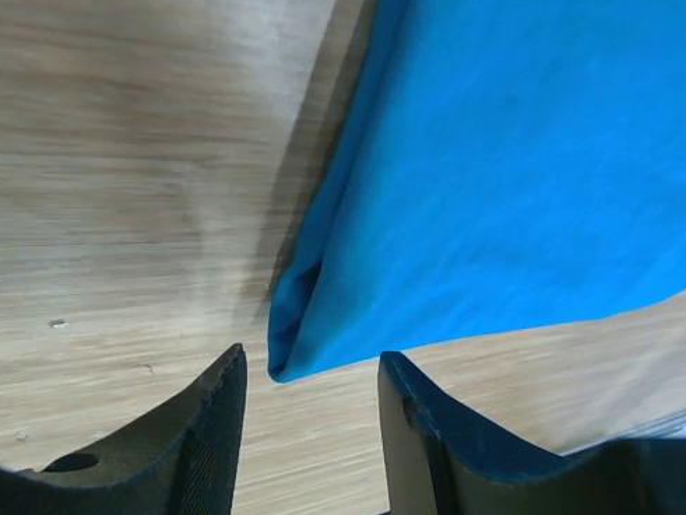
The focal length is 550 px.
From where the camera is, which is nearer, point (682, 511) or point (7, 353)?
point (682, 511)

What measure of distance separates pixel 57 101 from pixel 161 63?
2.1cm

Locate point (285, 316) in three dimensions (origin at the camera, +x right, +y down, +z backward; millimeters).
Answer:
(-17, 18, -165)

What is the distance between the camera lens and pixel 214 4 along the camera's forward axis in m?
0.104

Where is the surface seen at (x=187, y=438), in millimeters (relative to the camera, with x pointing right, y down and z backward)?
(-24, 28, -82)

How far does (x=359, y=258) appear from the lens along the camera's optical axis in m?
0.153

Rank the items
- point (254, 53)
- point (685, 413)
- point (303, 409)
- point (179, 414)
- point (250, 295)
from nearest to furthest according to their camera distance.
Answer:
point (179, 414) < point (254, 53) < point (250, 295) < point (303, 409) < point (685, 413)

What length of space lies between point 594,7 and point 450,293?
9.1cm

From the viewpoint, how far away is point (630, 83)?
152 mm

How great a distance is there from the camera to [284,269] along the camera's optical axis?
16.3cm

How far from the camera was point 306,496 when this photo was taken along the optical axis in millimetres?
319

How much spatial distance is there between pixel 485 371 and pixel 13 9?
26.3 cm

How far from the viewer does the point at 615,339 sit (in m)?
0.346

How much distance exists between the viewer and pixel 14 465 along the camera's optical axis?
17.8 centimetres

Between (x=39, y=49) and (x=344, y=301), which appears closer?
(x=39, y=49)

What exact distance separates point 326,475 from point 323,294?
0.188 meters

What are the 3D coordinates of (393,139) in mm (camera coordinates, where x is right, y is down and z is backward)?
(12, -28, -132)

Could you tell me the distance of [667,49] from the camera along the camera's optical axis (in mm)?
150

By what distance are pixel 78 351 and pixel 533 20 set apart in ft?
0.474

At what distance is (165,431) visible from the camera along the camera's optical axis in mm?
84

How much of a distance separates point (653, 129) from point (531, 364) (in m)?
0.176

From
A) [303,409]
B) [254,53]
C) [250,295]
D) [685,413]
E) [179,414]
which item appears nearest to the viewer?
[179,414]

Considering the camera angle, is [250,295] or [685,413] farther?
[685,413]
